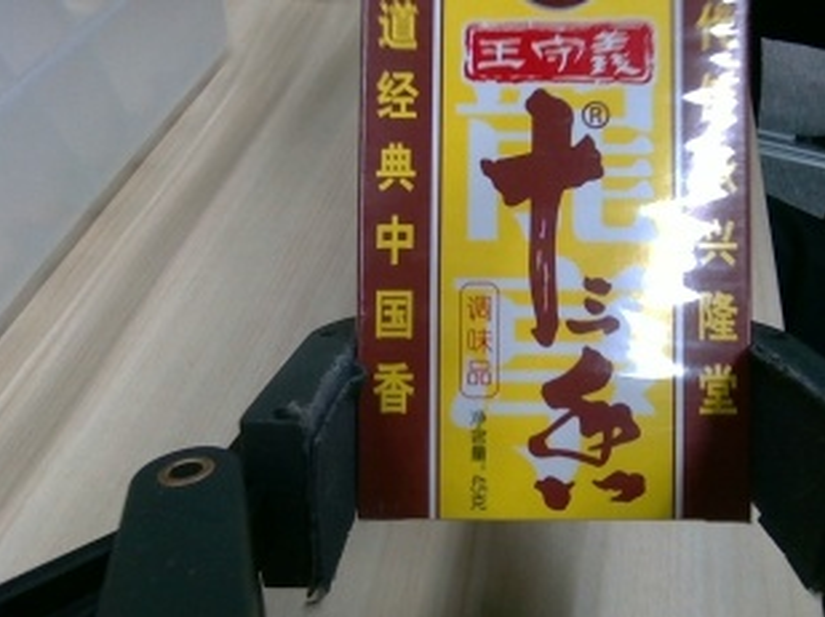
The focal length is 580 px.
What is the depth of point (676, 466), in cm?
8.4
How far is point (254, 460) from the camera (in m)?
0.067
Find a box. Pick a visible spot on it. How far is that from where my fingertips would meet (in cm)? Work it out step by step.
Where the fingertips would meet: pixel (543, 359), depth ≈ 11.4 cm
Box: pixel (554, 329), depth ≈ 8.5 cm
Ahead = object depth - fingertip depth = 8.5 - 11.4 = -2.9 cm
Right of the fingertips ≈ -0.1 cm
Down from the fingertips ≈ -0.6 cm
Straight-line distance = √(ahead² + right² + down²) = √((-2.9)² + (-0.1)² + (-0.6)²) = 3.0 cm
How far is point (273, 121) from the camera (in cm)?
22.2
